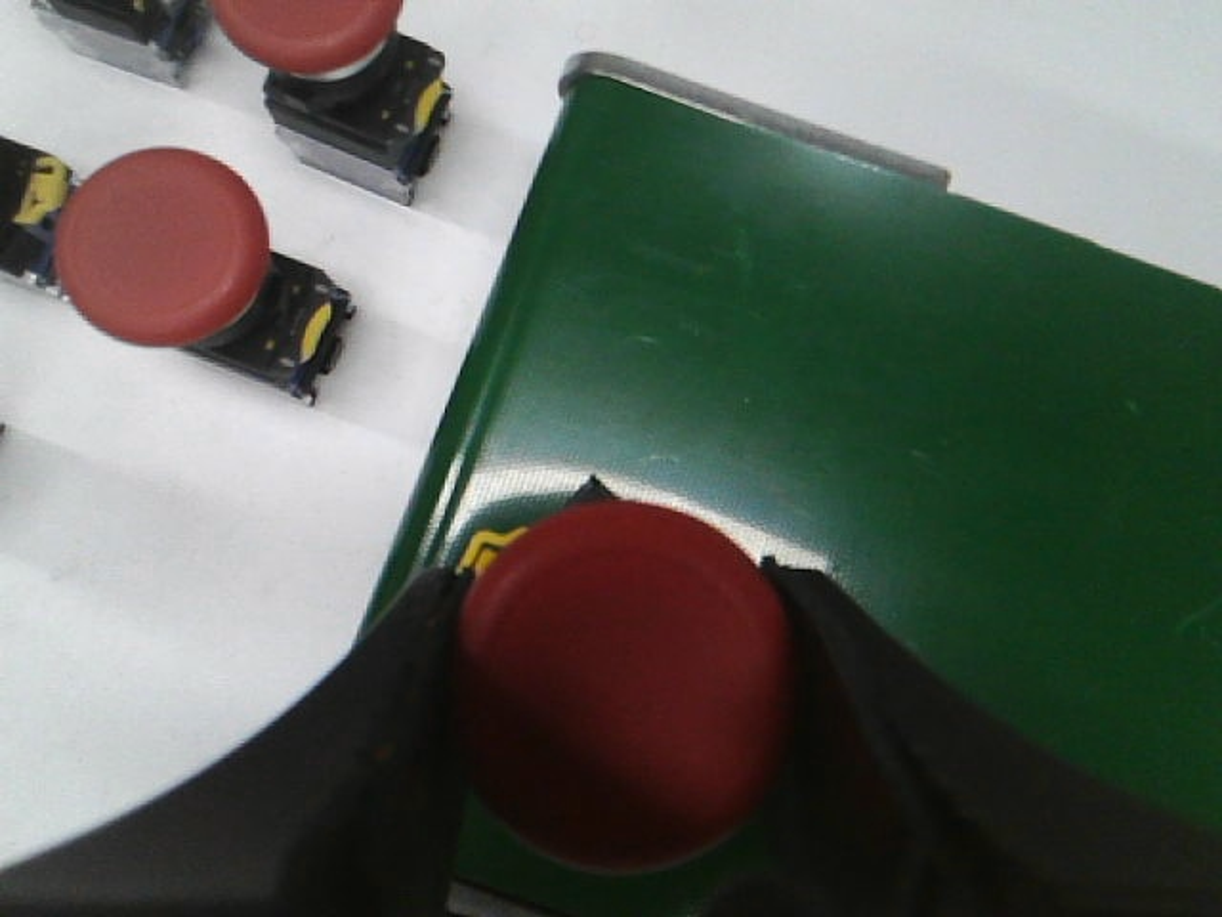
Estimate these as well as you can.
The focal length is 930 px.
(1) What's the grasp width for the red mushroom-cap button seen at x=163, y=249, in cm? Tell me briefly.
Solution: The red mushroom-cap button seen at x=163, y=249 is approximately 3.7 cm in width.
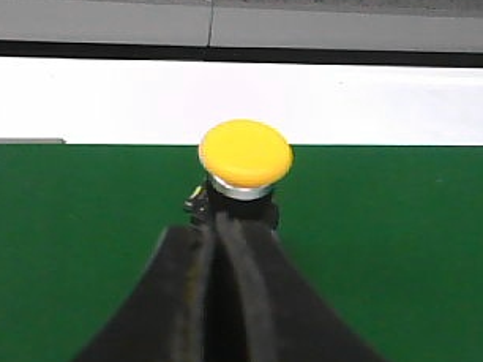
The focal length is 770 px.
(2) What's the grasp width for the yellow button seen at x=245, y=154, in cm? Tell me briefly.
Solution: The yellow button seen at x=245, y=154 is approximately 3.8 cm in width.
